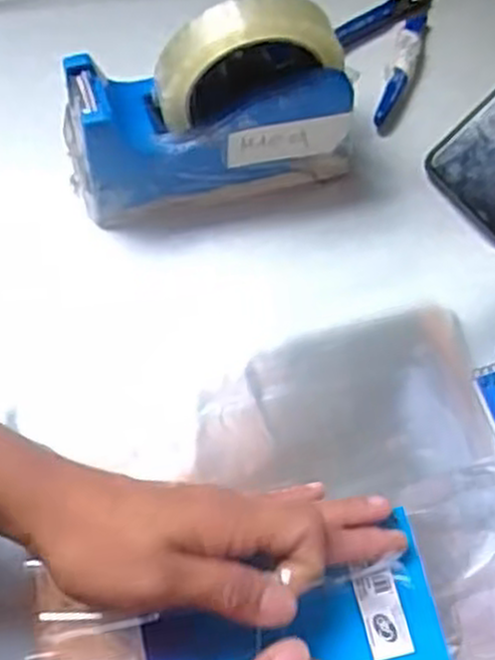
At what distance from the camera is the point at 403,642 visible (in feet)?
1.134

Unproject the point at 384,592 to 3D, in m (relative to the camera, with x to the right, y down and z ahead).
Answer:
(0.062, 0.120, 0.354)

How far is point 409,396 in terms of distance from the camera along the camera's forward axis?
1.437 ft

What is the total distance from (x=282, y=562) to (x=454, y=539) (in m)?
0.132

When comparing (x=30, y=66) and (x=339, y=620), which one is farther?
(x=30, y=66)

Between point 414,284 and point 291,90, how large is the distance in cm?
13.3

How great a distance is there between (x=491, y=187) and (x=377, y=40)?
0.138 m

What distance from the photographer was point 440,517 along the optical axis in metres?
0.415

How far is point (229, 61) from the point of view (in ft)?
1.418

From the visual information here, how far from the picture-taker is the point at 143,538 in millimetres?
307

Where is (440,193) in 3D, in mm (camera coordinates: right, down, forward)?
(123, -86, 504)

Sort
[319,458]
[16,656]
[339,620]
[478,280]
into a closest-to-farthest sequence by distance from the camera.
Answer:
[339,620] < [16,656] < [319,458] < [478,280]

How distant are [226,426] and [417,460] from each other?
10.6 cm

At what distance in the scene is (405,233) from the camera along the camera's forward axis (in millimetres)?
493

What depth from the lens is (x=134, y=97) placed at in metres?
0.462

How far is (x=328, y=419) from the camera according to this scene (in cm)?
43.7

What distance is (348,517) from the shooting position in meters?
0.357

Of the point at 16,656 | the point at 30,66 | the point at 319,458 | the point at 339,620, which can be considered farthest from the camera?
the point at 30,66

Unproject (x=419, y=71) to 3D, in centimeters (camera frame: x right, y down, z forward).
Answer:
(11.5, -17.1, 53.4)

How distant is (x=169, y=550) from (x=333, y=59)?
0.278 m

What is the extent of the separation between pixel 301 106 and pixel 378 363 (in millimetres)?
149

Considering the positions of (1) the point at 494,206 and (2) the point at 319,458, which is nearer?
(2) the point at 319,458

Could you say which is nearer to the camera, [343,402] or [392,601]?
[392,601]
